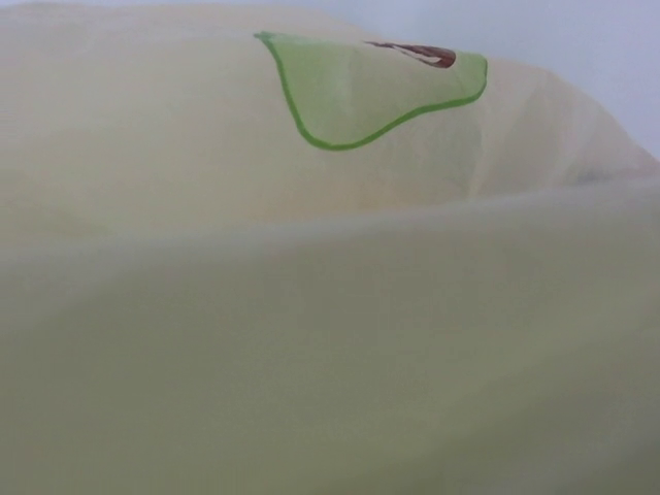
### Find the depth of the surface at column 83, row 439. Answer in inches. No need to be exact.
around 3 inches

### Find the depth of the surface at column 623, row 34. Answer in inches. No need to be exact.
around 7 inches

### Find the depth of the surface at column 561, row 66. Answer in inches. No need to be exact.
around 7 inches

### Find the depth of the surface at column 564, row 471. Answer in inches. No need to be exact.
around 3 inches

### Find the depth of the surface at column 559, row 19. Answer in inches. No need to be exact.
around 7 inches

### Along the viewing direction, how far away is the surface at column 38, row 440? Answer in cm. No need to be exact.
around 6 centimetres

